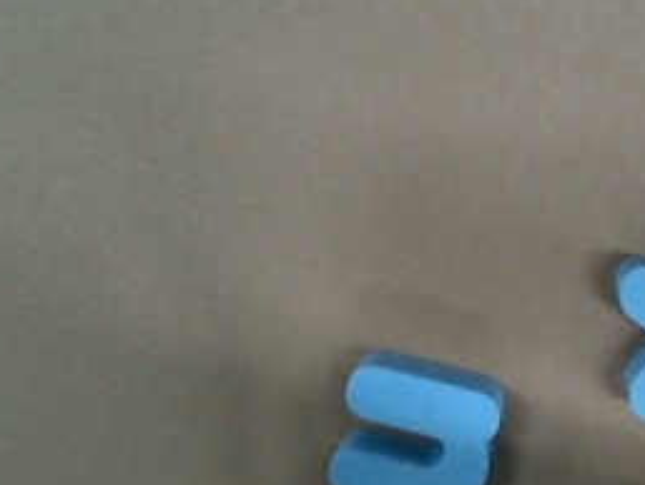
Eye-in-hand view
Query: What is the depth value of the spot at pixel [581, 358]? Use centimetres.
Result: 14.6 cm
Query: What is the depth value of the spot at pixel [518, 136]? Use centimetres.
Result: 14.1 cm
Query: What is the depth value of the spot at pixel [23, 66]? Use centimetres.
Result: 15.6 cm
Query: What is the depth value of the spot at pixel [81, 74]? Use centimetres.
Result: 15.4 cm
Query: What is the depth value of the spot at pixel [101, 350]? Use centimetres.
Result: 16.4 cm
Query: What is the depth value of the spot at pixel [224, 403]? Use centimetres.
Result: 16.1 cm
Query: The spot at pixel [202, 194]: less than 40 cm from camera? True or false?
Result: true
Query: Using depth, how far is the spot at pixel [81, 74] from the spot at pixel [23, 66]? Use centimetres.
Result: 0.9 cm
